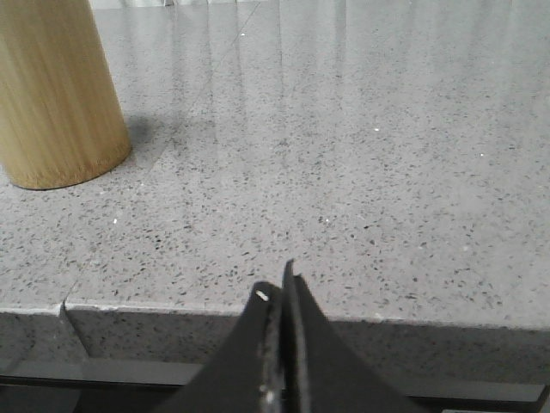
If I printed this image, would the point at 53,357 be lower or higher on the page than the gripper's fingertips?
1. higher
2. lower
2.
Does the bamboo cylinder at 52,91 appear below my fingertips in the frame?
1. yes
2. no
2.
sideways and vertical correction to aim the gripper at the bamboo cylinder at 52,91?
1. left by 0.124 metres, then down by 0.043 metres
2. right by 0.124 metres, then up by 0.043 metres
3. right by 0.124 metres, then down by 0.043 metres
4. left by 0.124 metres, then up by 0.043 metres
4.
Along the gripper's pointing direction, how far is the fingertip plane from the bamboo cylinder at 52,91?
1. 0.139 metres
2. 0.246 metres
1.
